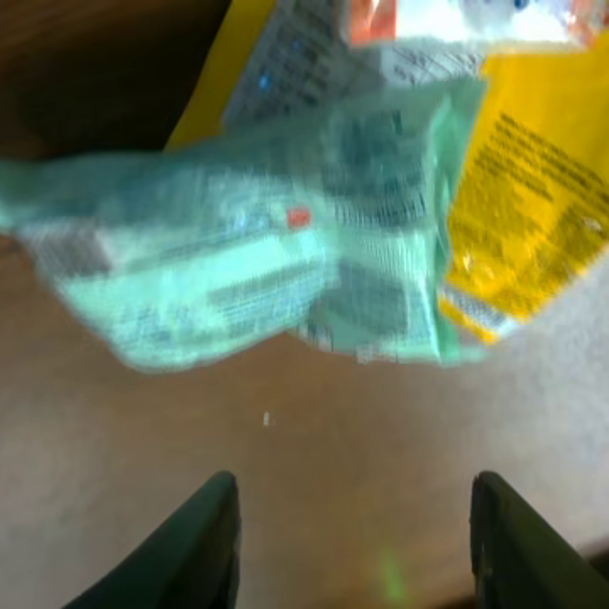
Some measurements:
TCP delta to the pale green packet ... 0.023 m to the left, 0.033 m up, 0.047 m forward.
